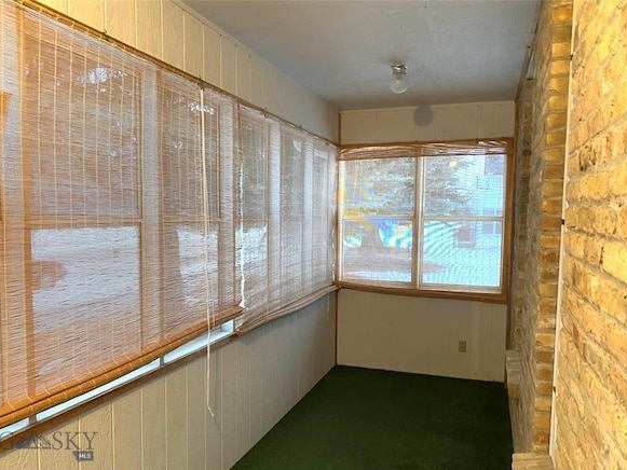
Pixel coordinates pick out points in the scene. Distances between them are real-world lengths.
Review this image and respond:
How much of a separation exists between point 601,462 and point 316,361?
10.4ft

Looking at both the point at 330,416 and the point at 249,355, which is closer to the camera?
the point at 249,355

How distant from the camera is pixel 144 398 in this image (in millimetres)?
2023

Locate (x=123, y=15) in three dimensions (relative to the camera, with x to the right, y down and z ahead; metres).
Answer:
(-0.75, -0.86, 1.85)

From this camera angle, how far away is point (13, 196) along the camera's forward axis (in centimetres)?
138

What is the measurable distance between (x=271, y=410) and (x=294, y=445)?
301 mm

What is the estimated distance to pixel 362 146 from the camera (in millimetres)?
4431

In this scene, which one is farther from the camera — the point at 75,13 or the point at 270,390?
the point at 270,390

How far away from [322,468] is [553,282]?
1786 mm

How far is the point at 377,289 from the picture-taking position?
14.6 feet

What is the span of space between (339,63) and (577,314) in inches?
86.6

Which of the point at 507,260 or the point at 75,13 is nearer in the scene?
the point at 75,13

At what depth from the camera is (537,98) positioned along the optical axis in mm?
2309

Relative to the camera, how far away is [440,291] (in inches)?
167

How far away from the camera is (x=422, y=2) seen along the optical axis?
218 centimetres

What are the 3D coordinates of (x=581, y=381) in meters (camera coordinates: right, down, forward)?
(0.74, 0.40, 1.30)

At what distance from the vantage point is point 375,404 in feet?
12.2

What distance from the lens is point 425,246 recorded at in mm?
4289

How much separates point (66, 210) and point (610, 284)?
5.19 feet

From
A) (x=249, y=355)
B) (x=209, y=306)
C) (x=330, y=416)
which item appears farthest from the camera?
(x=330, y=416)

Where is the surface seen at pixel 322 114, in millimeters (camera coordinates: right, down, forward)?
(74, -1038, 4051)

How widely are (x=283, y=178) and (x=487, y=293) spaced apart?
214 centimetres

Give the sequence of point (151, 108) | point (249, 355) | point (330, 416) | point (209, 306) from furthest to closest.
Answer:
1. point (330, 416)
2. point (249, 355)
3. point (209, 306)
4. point (151, 108)
